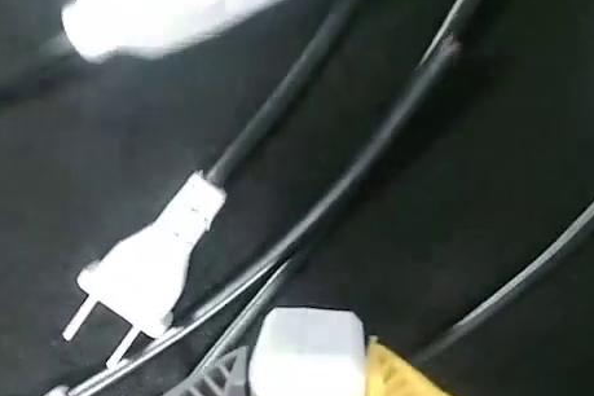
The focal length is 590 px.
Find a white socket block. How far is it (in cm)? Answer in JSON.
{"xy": [306, 377], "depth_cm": 10.9}
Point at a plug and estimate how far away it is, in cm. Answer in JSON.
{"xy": [140, 277], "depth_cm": 13.7}
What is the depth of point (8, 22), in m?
0.13
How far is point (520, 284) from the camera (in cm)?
14.6
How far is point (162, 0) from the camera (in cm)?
10.9
